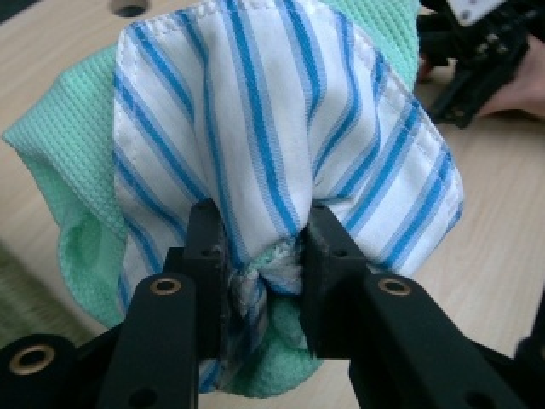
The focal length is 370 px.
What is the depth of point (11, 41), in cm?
40.4
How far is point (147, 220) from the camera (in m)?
0.11
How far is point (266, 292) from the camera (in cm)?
9.3
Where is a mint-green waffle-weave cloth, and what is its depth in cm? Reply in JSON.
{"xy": [60, 135], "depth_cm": 11.2}
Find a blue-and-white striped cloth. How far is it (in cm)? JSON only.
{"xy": [271, 120], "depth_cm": 8.3}
